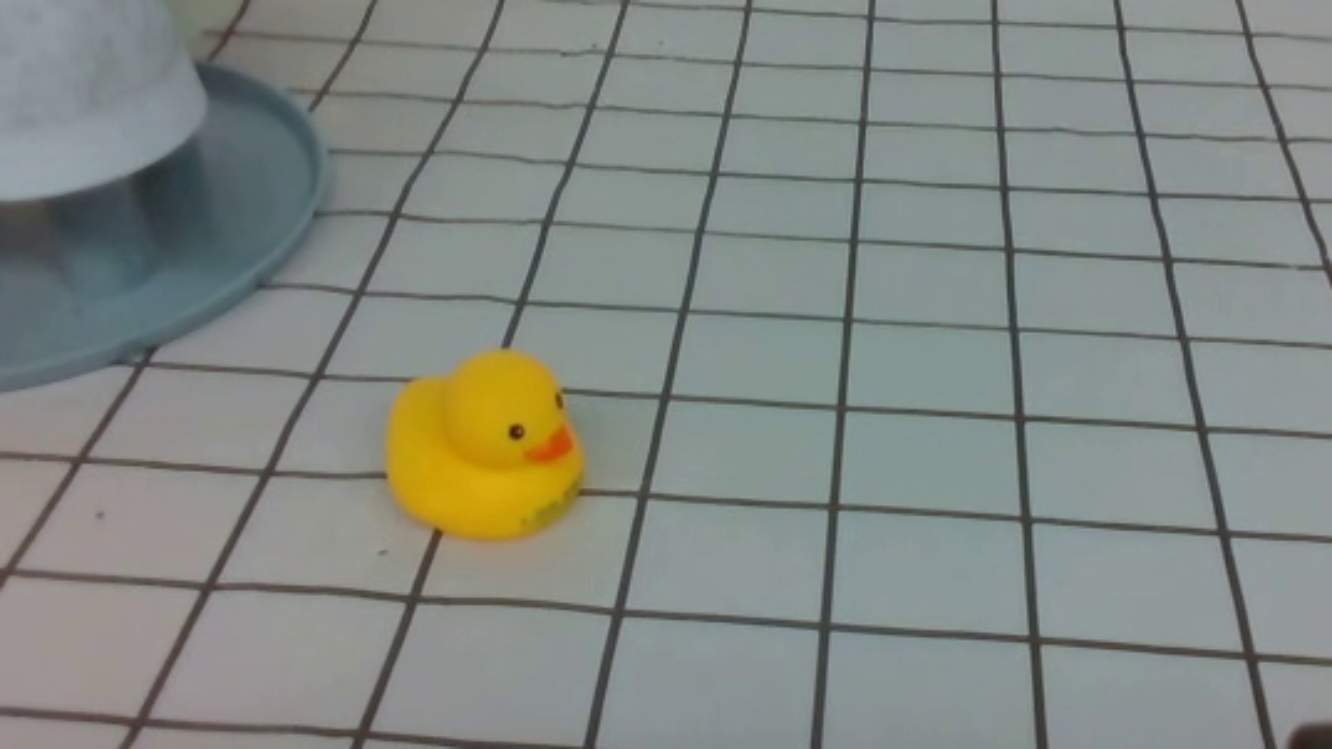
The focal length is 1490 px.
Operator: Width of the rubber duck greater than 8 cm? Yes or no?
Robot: No
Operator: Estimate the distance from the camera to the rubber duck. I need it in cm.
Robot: 32.7 cm
